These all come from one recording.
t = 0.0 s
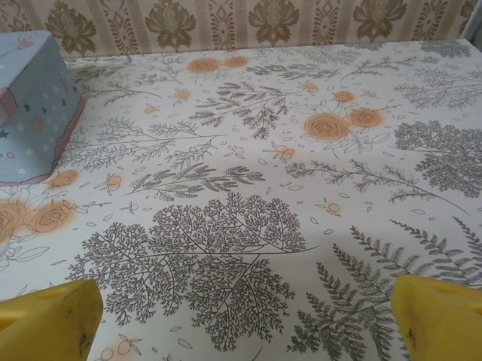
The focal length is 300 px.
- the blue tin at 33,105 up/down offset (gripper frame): 2.7 centimeters up.
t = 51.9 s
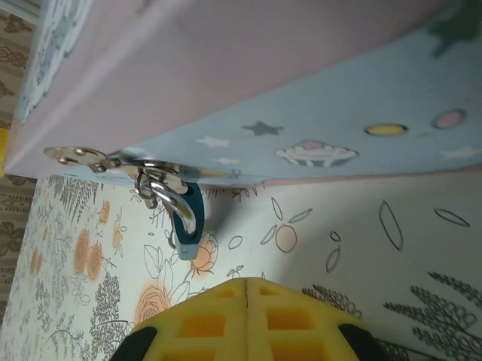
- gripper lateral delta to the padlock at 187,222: 2.1 centimeters to the left.
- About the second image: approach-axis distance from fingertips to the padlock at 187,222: 1.7 centimeters.
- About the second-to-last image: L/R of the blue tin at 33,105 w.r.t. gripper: Left.
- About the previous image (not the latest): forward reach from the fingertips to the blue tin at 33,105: 16.9 centimeters.
